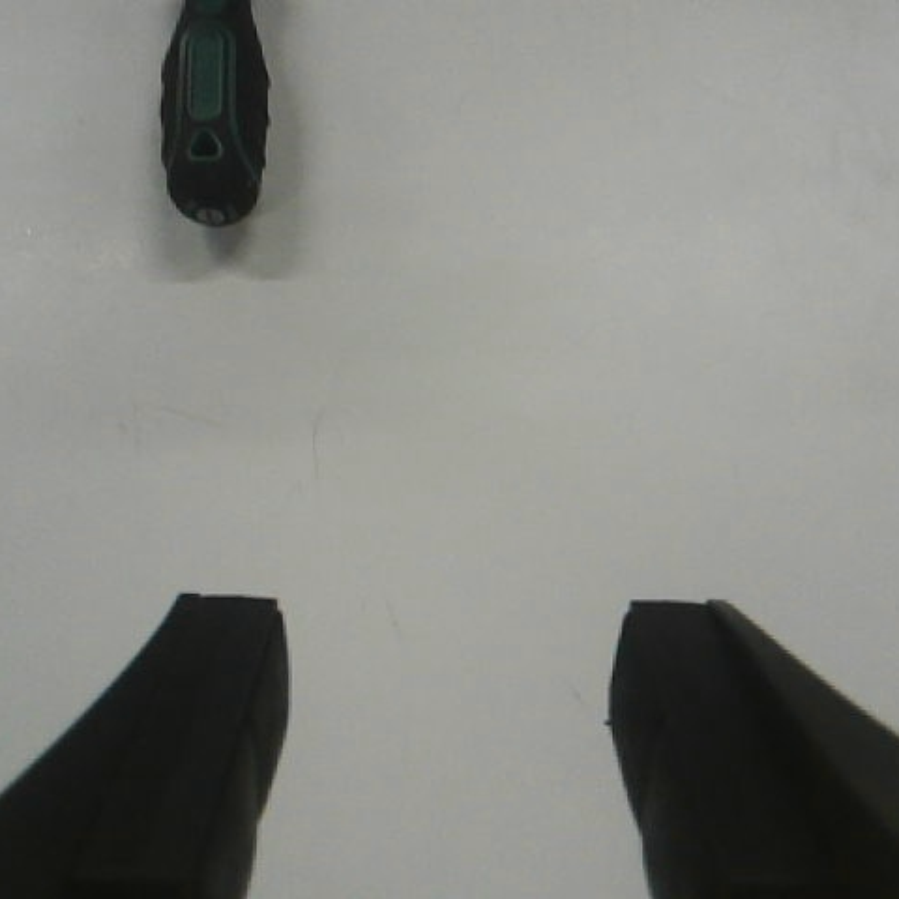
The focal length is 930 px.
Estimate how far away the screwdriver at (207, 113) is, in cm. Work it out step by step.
True span ≈ 3.2 cm
Edges: (162, 113), (266, 113)
Span in pixels = 266 - 162 = 104 px
Depth = focal length * true span / span in pixels = 930 * 3.2 / 104 = 28.6 cm
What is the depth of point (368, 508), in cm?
26.1
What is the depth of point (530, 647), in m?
0.249
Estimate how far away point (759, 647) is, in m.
0.100
